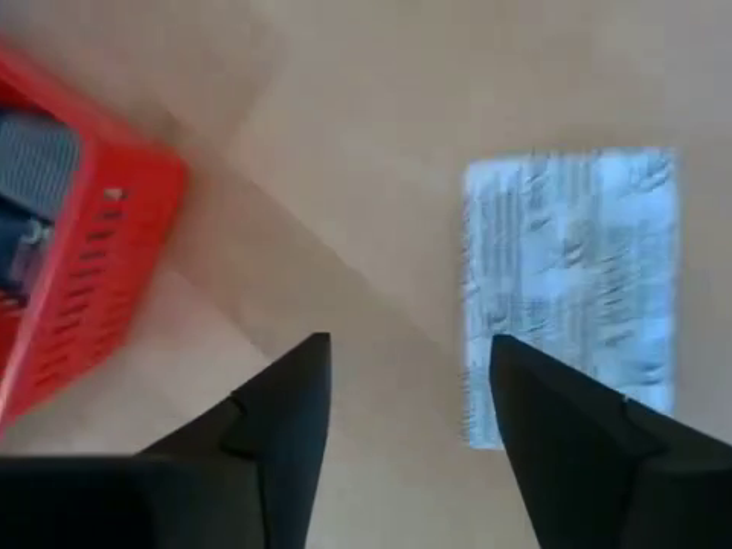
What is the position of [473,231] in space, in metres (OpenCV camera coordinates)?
(0.031, -0.012, 0.140)

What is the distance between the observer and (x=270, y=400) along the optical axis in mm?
73

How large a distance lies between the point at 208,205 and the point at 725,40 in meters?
0.162

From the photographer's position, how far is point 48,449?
0.226m

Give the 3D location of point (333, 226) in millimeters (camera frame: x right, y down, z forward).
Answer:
(-11, -16, 164)

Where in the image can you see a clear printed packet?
[572, 290]

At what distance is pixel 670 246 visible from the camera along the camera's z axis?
127 millimetres

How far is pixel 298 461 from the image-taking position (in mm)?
76

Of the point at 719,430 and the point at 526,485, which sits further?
the point at 719,430

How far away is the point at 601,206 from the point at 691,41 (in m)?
0.047

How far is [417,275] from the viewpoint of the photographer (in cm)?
15.6

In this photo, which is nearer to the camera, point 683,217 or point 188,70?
point 683,217

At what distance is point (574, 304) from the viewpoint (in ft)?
0.436

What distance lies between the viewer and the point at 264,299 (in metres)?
0.177

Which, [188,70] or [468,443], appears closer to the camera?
[468,443]

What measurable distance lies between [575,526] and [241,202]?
0.142 metres

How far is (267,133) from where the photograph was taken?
16.9 centimetres

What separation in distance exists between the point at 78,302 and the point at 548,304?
0.142 metres
